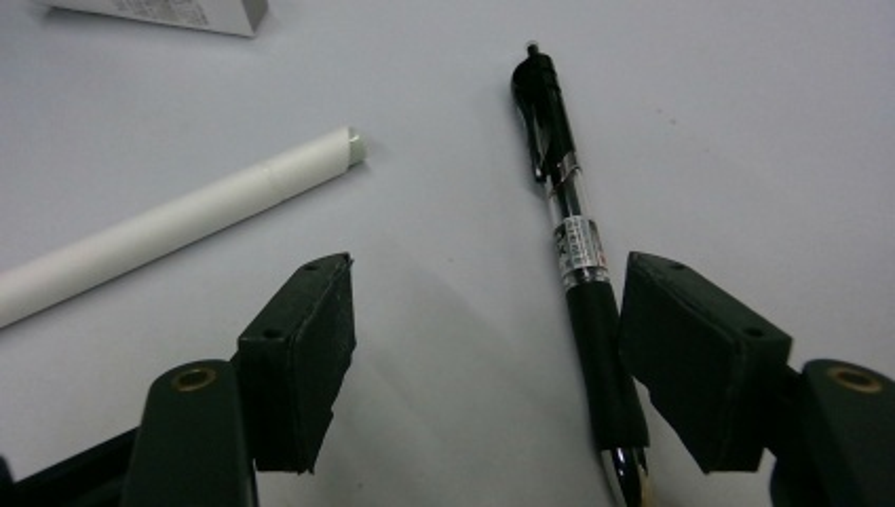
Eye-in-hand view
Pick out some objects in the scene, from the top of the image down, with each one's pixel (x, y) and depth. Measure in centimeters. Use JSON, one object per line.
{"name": "white stylus pen", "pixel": [49, 279], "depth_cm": 11.5}
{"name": "black pen", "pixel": [615, 410], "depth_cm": 10.1}

